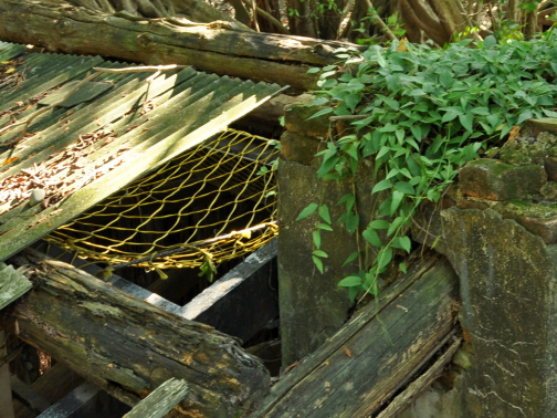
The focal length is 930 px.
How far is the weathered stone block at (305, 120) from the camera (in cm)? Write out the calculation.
Edge pixels: (283, 121), (330, 121)
Real size ~ 18.3 cm
Apparent size = 330 - 283 = 47 px
Depth = focal length * real size / apparent size = 930 * 18.3 / 47 = 362.1 cm
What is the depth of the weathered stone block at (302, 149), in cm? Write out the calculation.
Edge pixels: (280, 139), (323, 149)
Real size ~ 17.3 cm
Apparent size = sqrt((323 - 280)**2 + (149 - 139)**2) = 44 px
Depth = focal length * real size / apparent size = 930 * 17.3 / 44 = 365.7 cm
